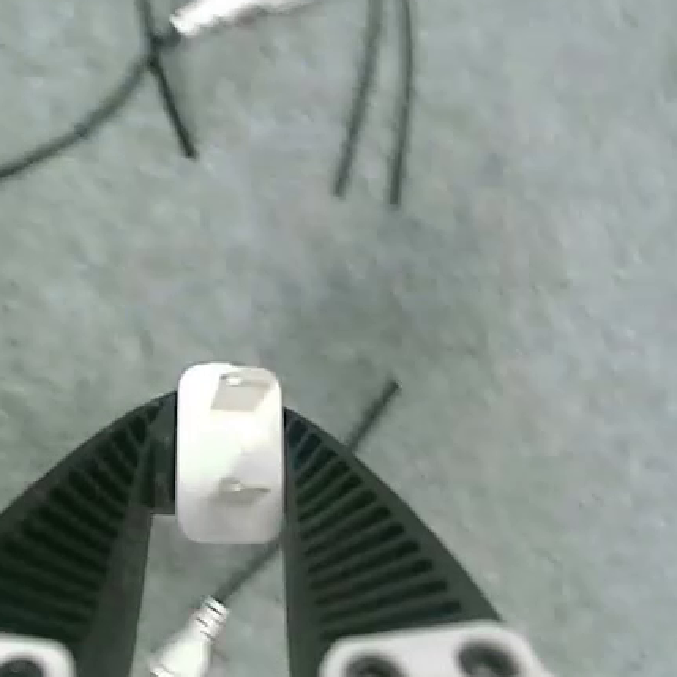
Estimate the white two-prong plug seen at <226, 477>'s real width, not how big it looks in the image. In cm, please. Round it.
2 cm
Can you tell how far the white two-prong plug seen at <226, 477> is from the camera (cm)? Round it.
12 cm
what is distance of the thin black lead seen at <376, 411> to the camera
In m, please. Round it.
0.34 m
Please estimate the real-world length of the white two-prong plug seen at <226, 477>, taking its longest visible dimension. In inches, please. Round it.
1 in
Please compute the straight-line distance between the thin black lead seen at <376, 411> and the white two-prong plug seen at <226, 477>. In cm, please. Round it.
23 cm
